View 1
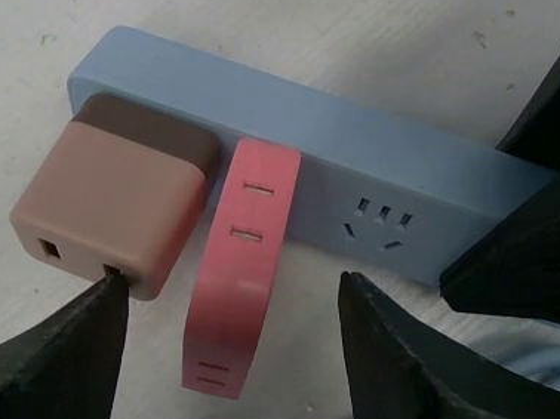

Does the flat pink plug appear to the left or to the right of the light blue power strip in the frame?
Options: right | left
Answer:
left
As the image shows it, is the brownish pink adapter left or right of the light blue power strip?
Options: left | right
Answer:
left
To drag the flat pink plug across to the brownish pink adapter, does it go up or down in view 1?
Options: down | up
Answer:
up
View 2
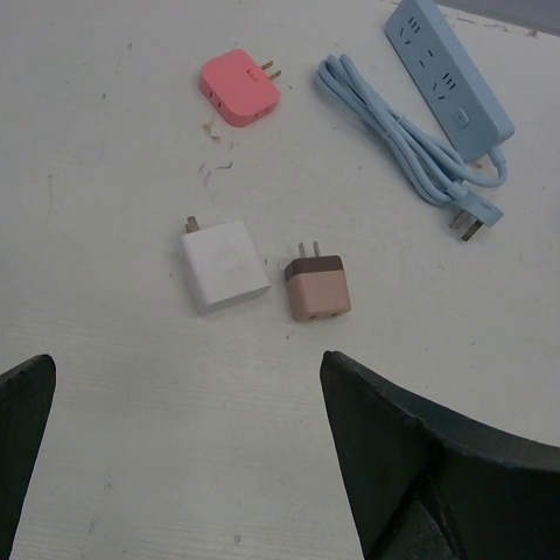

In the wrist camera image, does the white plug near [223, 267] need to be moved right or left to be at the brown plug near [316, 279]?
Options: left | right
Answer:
right
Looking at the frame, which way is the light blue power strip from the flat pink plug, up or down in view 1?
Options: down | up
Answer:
up
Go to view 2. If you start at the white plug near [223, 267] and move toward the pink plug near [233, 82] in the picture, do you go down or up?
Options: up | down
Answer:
up
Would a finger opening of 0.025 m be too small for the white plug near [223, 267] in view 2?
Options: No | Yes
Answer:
Yes
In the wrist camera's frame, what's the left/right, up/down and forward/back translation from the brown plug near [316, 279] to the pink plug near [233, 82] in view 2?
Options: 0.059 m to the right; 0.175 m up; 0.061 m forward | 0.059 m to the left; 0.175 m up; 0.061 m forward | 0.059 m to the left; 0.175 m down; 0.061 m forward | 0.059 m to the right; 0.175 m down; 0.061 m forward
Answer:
0.059 m to the left; 0.175 m up; 0.061 m forward
